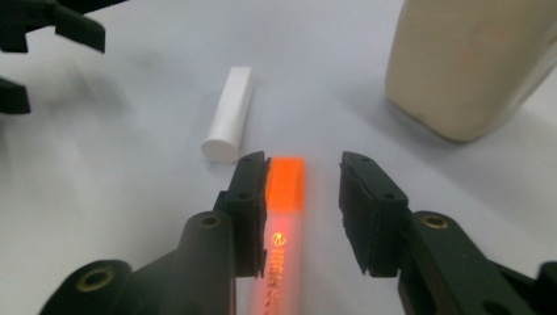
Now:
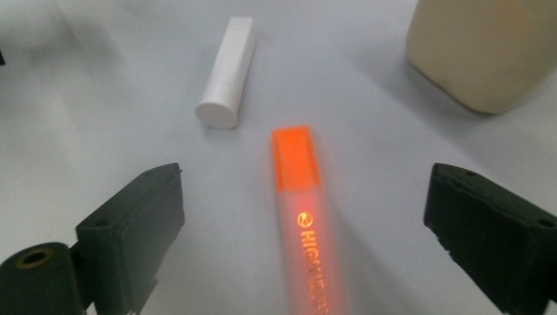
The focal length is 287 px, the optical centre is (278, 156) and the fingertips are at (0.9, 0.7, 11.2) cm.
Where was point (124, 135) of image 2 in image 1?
[134, 173]
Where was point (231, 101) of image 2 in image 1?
[234, 138]
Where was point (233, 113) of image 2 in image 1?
[235, 148]
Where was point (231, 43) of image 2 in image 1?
[233, 89]
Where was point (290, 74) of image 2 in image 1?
[286, 113]
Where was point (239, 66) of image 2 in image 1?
[240, 107]
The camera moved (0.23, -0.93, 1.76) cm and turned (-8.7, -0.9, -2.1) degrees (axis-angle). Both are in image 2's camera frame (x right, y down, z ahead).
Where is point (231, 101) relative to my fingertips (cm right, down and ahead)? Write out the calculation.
In image 1: (234, 138)
Lens distortion: small
Without the rotation = (234, 138) rotated by (8.7, 0.9, 2.1) degrees = (239, 92)
Parallax in y = 92 − 101 = -9 px, too small to triangulate
Depth ≈ 17.5 cm
Right of the camera = (x − centre x) × depth / focal length = (231 − 278) × 17.5 / 287 = -2.9 cm
Down from the camera = (y − centre y) × depth / focal length = (101 − 156) × 17.5 / 287 = -3.4 cm
Offset = (right, down, depth) − fingertips = (-2.9, -3.4, 17.5) − (0.9, 0.7, 11.2) = (-3.8, -4.1, 6.3) cm
Between the fingers? no
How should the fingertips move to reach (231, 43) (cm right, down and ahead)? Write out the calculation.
In image 1: (233, 89)
Lens distortion: small
Without the rotation = (233, 89) rotated by (8.7, 0.9, 2.1) degrees = (239, 40)
Parallax in x = 239 − 231 = 8 px, too small to triangulate
Depth ≈ 19.9 cm
Right of the camera = (x − centre x) × depth / focal length = (231 − 278) × 19.9 / 287 = -3.3 cm
Down from the camera = (y − centre y) × depth / focal length = (43 − 156) × 19.9 / 287 = -7.8 cm
Offset = (right, down, depth) − fingertips = (-3.3, -7.8, 19.9) − (0.9, 0.7, 11.2) = (-4.2, -8.5, 8.7) cm
Between the fingers? no
